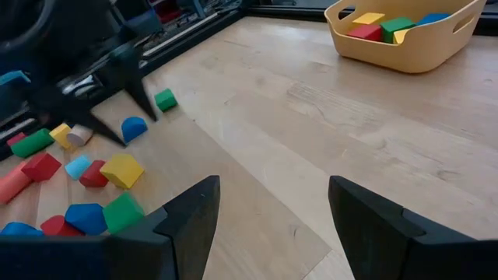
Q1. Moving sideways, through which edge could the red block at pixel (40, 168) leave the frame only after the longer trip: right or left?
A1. right

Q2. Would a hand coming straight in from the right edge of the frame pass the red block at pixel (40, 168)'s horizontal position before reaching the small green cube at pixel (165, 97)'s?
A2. no

